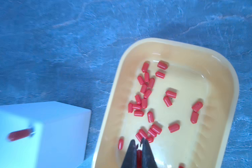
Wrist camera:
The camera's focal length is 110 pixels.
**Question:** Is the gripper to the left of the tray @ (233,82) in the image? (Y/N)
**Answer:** Y.

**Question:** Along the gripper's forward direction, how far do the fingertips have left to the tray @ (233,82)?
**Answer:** 6.3 cm.

